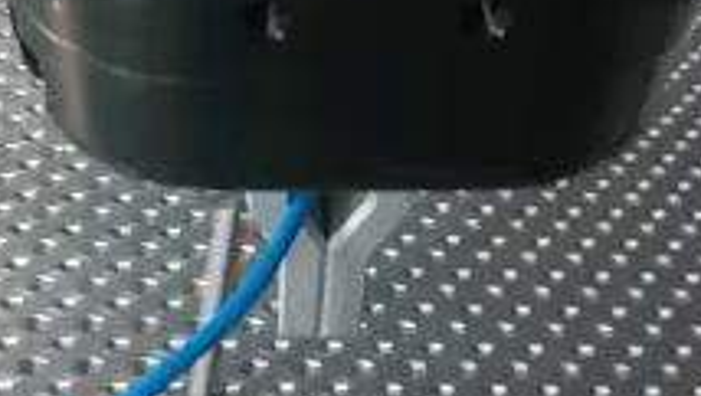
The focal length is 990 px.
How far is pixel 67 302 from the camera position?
367 mm

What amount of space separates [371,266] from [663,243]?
13.5 centimetres

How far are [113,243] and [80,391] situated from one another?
2.95 inches

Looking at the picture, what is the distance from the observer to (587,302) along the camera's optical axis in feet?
1.37

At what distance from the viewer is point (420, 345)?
38.2 cm

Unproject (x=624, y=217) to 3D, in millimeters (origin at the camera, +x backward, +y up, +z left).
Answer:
(-463, -9, -122)

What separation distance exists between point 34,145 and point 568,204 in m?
0.24

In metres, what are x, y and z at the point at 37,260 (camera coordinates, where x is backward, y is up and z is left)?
(-0.378, -0.024, 0.122)

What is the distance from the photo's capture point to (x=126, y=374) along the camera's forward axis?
34.5cm

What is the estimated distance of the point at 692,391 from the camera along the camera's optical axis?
0.39 meters

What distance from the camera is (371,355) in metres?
0.37

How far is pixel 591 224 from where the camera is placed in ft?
1.49

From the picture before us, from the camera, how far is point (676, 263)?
0.45 m

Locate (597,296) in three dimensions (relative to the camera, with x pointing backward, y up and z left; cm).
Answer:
(-42.1, -4.1, -10.1)

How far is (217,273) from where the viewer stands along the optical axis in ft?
0.96

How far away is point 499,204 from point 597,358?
89 mm
